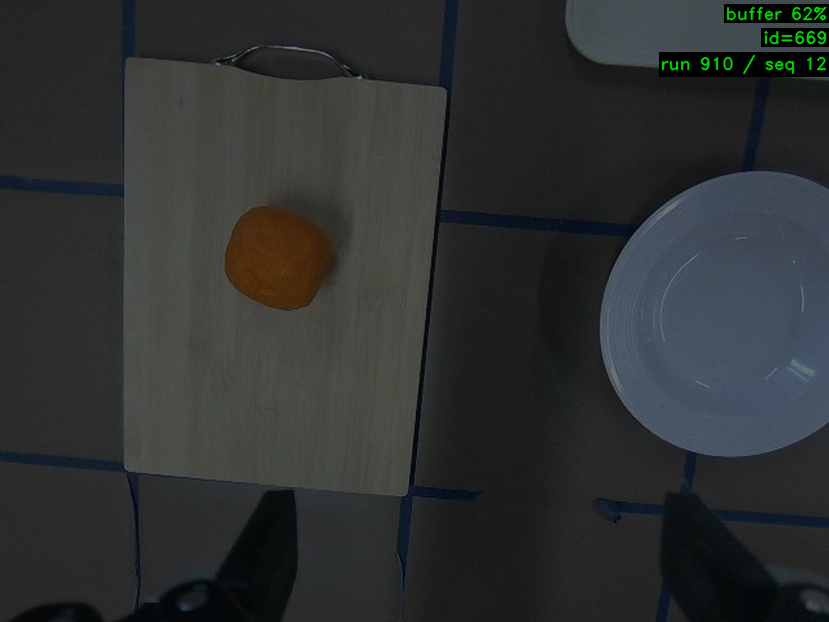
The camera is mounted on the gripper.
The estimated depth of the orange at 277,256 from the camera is 411 mm.
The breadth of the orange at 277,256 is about 72 mm.
